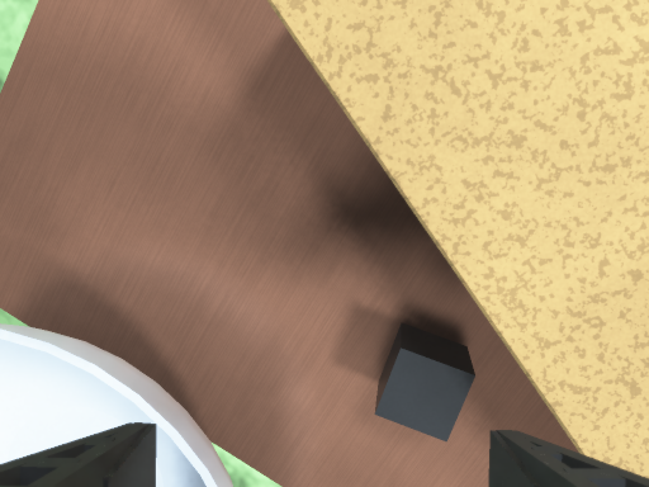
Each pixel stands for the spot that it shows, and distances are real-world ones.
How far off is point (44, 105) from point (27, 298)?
76mm

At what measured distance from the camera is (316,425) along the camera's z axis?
0.211 m

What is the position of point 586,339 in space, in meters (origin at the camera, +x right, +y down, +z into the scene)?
(0.056, 0.021, 0.119)

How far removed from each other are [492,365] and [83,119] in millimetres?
173

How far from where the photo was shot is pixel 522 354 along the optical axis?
0.122 metres

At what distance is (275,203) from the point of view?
0.647ft

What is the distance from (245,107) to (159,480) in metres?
0.150

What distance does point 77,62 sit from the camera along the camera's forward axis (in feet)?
0.650

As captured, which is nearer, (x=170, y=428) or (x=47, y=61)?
(x=170, y=428)

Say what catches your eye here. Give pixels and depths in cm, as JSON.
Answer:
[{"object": "cube", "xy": [425, 382], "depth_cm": 17.6}]

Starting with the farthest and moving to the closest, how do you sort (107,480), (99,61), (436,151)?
(99,61), (436,151), (107,480)

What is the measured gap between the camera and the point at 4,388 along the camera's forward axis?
21.9cm

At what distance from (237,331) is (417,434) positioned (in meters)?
0.078

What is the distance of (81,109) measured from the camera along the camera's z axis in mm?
201

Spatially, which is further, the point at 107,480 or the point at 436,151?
the point at 436,151

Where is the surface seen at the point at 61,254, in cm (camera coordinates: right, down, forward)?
(-10.2, 0.4, 21.3)

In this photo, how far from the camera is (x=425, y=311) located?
197mm

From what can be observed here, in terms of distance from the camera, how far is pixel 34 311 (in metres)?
0.220
